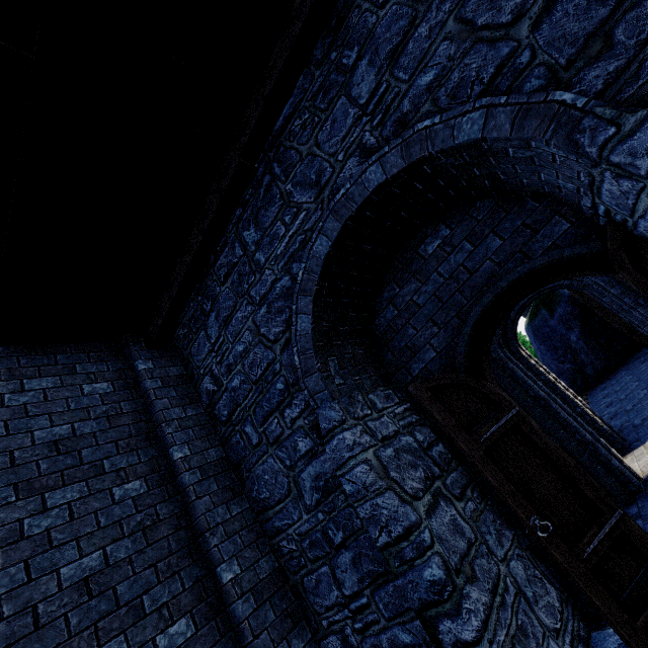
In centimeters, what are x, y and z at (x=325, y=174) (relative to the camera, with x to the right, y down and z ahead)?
(2, -163, 353)

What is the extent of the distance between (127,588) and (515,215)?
5510mm

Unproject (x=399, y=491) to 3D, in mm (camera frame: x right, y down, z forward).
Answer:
(685, 1521, 2941)

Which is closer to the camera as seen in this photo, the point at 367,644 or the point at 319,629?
the point at 367,644

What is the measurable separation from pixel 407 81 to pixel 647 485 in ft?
19.7

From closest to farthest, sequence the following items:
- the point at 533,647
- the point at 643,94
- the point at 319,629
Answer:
the point at 643,94 < the point at 533,647 < the point at 319,629

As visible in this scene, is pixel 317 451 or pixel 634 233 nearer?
pixel 634 233

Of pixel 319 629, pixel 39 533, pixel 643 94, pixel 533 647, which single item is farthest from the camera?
pixel 319 629

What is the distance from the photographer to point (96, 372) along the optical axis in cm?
460

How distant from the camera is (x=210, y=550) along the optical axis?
12.0 feet

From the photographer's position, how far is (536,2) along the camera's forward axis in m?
2.35

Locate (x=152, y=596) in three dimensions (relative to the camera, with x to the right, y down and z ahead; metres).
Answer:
(-1.70, 2.71, 3.22)

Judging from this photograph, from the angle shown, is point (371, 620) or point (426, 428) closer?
point (371, 620)

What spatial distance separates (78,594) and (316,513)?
2268mm

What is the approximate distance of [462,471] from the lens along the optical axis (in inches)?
150

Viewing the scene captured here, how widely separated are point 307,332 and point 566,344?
15025 millimetres

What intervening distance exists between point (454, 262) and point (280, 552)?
4080 mm

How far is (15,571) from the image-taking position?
2.84m

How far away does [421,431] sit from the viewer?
12.9 ft

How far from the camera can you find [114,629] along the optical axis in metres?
2.92

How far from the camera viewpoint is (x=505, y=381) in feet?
17.4

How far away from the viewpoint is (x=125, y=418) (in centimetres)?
435

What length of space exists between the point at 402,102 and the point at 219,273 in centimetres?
314
